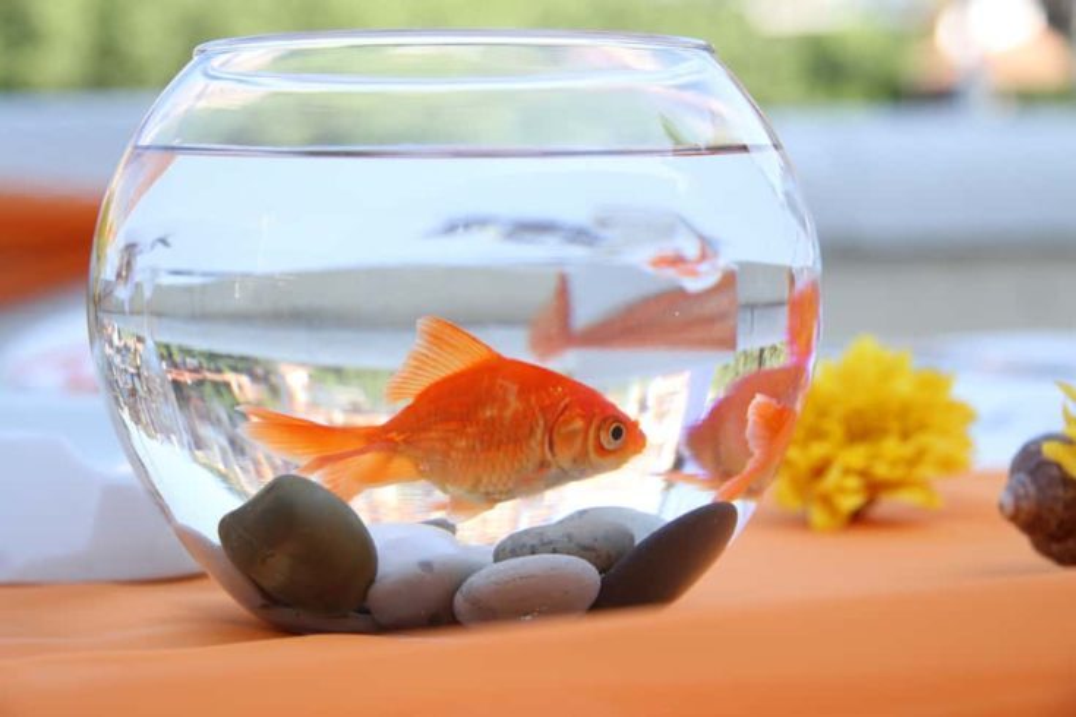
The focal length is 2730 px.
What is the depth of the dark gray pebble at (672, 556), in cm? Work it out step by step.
Opposite edges: (608, 610), (729, 502)
True span ≈ 4.2 cm
Span in pixels = √((729 − 608)² + (610 − 502)²) = 162 px
Depth = focal length × true span / span in pixels = 2730 × 4.2 / 162 = 70.8 cm
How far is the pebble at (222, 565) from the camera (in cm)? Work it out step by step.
Opposite edges: (182, 523), (255, 611)
True span ≈ 3.0 cm
Span in pixels = √((255 − 182)² + (611 − 523)²) = 114 px
Depth = focal length × true span / span in pixels = 2730 × 3.0 / 114 = 71.8 cm
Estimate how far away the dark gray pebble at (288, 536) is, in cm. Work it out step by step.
Opposite edges: (250, 498), (362, 609)
True span ≈ 3.9 cm
Span in pixels = √((362 − 250)² + (609 − 498)²) = 158 px
Depth = focal length × true span / span in pixels = 2730 × 3.9 / 158 = 67.4 cm
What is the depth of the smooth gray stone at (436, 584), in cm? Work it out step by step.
Opposite edges: (374, 583), (488, 564)
True span ≈ 2.9 cm
Span in pixels = √((488 − 374)² + (583 − 564)²) = 116 px
Depth = focal length × true span / span in pixels = 2730 × 2.9 / 116 = 68.2 cm
